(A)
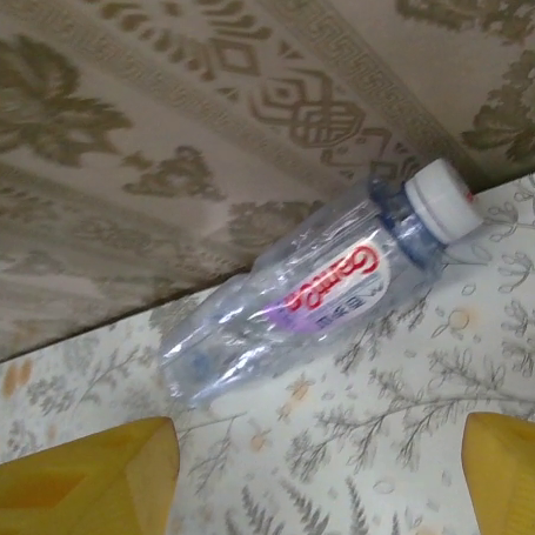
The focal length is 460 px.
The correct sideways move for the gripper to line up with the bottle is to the right.
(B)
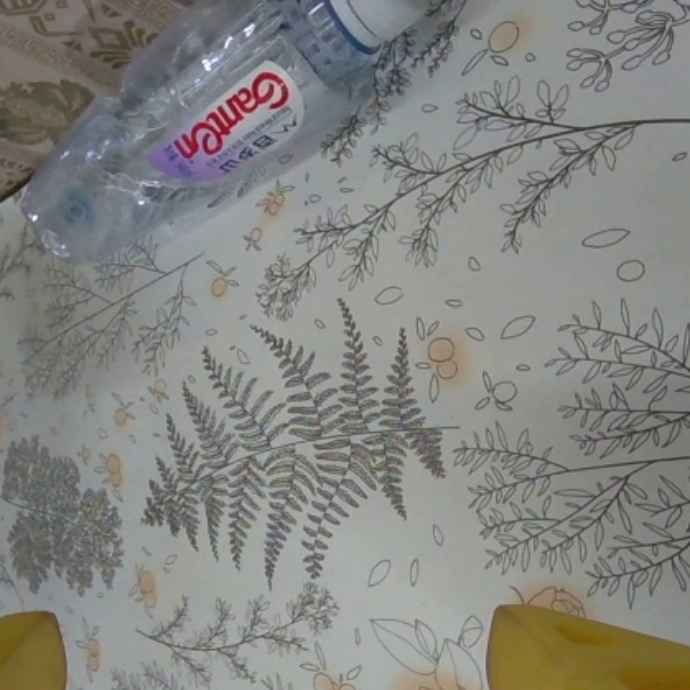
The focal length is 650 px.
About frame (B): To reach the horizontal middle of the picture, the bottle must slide right.
